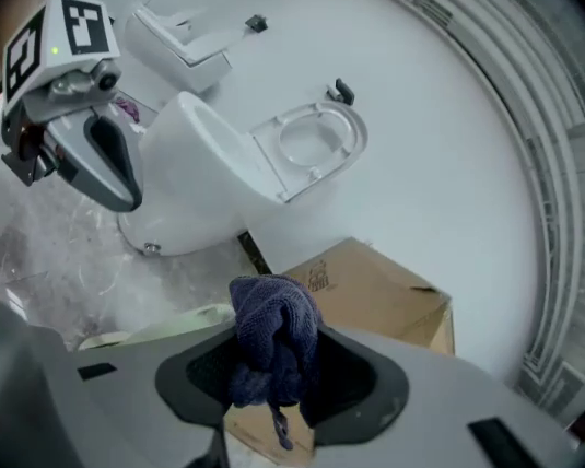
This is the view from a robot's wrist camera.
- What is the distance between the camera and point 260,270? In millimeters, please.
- Approximately 1084 millimeters.
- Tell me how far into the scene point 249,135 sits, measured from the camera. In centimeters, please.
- Somewhere near 67.0 centimeters.
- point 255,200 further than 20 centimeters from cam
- Yes
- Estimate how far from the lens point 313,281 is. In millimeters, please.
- It's about 568 millimeters away.
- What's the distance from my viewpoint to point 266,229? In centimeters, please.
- The camera is 102.5 centimeters from point 266,229.
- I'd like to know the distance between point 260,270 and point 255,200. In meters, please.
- 0.728 meters or so.
